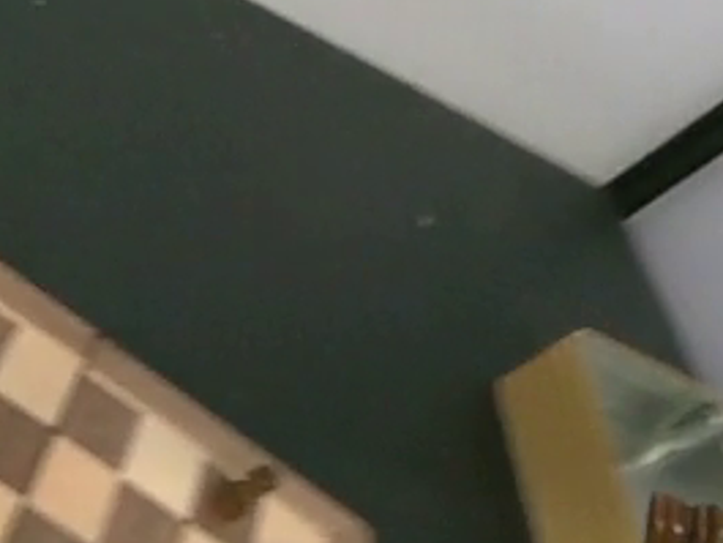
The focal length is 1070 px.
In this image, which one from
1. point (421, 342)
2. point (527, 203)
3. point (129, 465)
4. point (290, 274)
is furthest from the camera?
point (527, 203)

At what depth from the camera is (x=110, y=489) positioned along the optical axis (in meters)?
0.36

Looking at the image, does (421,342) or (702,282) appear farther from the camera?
(702,282)

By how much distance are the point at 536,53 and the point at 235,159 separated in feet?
1.23

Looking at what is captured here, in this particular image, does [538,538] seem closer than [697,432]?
Yes

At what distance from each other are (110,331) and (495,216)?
1.306 feet

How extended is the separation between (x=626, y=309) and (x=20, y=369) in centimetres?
58.7

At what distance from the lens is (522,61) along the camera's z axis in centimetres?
87.4

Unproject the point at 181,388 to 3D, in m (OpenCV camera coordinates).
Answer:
(-0.077, 0.050, 0.451)

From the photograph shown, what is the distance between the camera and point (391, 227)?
66.1cm

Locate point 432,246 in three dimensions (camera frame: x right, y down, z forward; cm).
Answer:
(4.3, -1.6, 68.5)

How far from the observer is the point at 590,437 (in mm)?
581

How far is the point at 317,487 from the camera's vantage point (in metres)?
0.48

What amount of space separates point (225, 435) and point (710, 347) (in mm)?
628

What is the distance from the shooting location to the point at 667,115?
3.208ft

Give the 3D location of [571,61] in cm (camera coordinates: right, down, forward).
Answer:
(16.9, -17.1, 88.7)

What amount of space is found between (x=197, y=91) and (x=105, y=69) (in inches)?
2.60

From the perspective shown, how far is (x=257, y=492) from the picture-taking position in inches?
15.22

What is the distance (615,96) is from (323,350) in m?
0.50

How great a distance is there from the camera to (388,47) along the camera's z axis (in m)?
0.83

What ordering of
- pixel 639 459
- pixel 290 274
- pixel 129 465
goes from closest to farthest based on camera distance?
pixel 129 465, pixel 290 274, pixel 639 459

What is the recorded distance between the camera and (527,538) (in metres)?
0.58

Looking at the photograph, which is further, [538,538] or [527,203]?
[527,203]
